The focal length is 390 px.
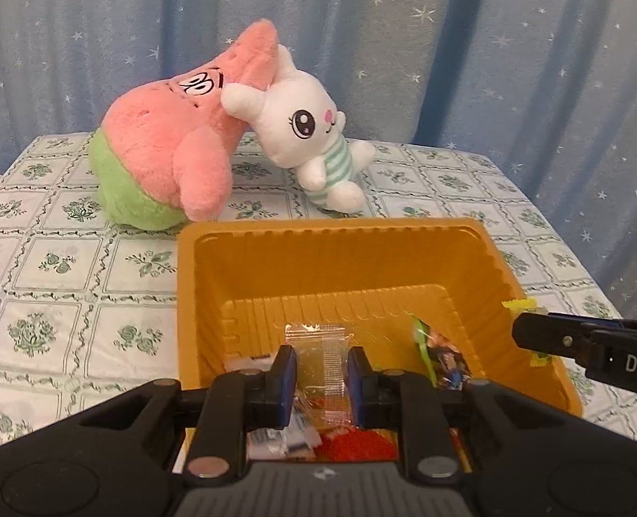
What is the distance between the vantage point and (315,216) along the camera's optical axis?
0.44 meters

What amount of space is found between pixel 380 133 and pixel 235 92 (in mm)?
342

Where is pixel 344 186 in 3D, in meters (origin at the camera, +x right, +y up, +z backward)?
(0.028, 0.077, -0.417)

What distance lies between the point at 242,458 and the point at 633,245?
1.24 metres

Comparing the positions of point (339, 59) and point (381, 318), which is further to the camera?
point (339, 59)

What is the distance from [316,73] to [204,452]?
0.69 meters

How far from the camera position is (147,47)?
23.90 inches

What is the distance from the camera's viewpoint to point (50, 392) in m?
0.23

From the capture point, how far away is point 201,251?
0.29 m

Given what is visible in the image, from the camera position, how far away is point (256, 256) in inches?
12.12

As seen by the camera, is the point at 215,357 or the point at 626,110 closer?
the point at 215,357

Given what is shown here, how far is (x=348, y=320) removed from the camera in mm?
333

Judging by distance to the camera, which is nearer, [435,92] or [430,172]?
[430,172]

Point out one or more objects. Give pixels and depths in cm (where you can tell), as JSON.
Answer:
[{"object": "pink star plush", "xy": [172, 149], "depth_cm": 31.3}, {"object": "clear-wrapped snack", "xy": [321, 364]}, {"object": "orange plastic tray", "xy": [335, 254], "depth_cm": 32.6}, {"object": "white rabbit plush", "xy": [314, 138], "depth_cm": 37.9}]

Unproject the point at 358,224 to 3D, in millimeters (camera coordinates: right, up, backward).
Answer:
(32, 28, -320)

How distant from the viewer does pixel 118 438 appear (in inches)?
2.49

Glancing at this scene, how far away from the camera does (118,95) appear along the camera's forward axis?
0.65 meters

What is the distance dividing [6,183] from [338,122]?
445 mm
